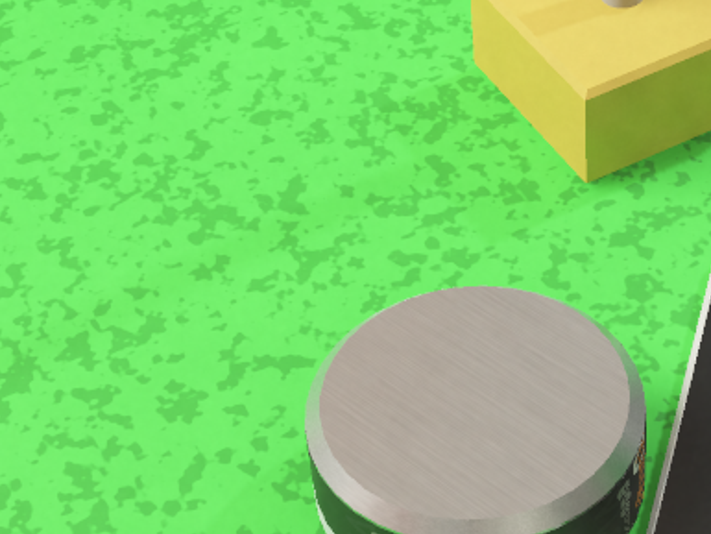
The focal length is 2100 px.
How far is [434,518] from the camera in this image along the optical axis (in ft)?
1.626

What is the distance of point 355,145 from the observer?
0.645 meters

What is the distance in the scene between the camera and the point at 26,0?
71.1 centimetres

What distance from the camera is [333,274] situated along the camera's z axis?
606 mm
